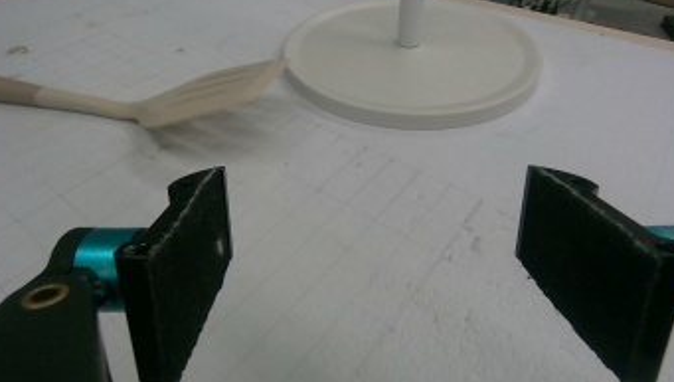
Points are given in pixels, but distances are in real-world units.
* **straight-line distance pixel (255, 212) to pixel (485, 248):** 120 millimeters
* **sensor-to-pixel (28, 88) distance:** 312 millimeters
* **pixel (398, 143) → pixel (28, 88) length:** 276 millimeters
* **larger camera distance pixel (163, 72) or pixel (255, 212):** pixel (163, 72)
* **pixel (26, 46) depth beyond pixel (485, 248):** 180 millimeters
